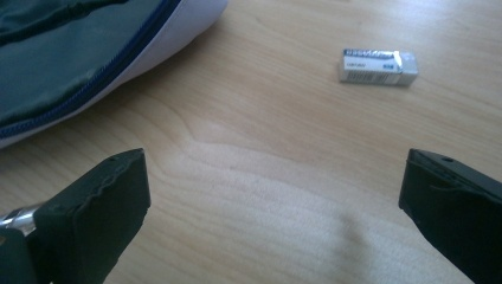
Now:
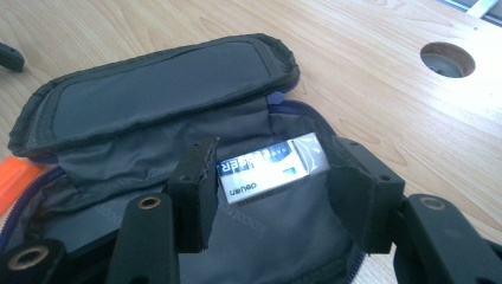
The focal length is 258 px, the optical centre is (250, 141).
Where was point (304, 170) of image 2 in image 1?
moved
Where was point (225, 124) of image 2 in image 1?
out of view
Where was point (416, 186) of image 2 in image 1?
out of view
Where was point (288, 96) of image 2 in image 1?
out of view
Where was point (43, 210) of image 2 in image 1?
out of view
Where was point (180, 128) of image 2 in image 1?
out of view
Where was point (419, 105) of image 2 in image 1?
out of view
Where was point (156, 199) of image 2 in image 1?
on the gripper
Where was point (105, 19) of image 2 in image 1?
out of view
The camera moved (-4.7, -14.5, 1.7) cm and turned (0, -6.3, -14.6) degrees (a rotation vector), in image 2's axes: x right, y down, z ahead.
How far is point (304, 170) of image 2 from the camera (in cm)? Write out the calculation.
In image 1: it moved, so can't triangulate
Estimated depth ≈ 9.4 cm
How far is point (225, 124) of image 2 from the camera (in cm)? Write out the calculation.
In image 1: out of view, so can't triangulate
Estimated depth ≈ 19.2 cm
